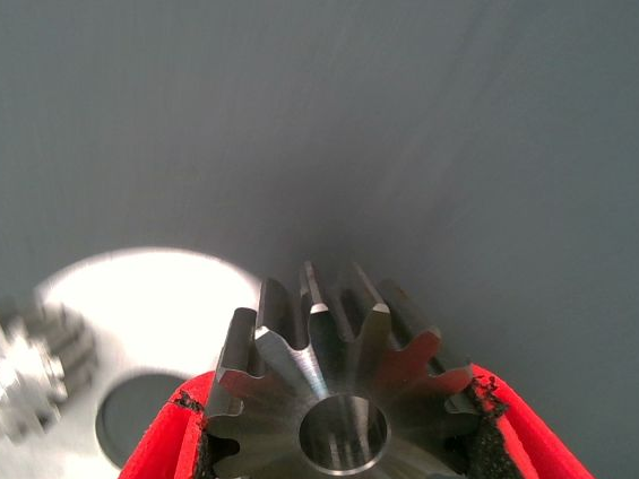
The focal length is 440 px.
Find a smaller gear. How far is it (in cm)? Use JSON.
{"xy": [9, 366], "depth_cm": 14.2}
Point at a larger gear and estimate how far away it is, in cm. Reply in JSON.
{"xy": [335, 398], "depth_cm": 8.2}
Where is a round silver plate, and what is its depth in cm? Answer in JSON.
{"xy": [157, 305], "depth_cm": 16.9}
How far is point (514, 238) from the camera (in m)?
0.187
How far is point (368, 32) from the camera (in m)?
0.170
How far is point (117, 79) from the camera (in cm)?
16.3
